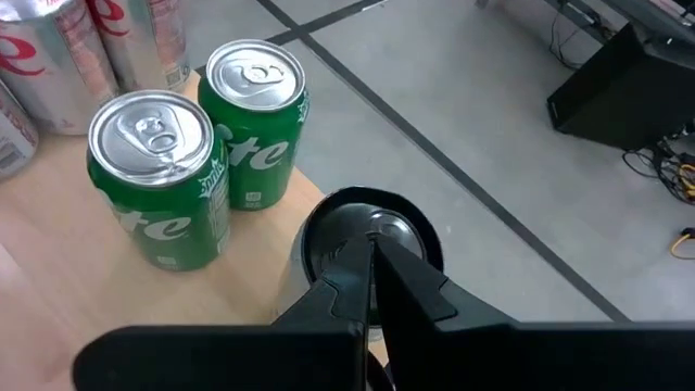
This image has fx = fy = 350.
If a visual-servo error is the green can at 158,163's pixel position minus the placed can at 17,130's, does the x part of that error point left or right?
right
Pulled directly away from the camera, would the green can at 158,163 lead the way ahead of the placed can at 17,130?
no
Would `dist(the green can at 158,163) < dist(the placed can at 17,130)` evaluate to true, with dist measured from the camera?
yes
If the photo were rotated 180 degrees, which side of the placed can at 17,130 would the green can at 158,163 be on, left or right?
left
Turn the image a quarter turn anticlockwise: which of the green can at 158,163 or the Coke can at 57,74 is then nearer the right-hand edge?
the green can
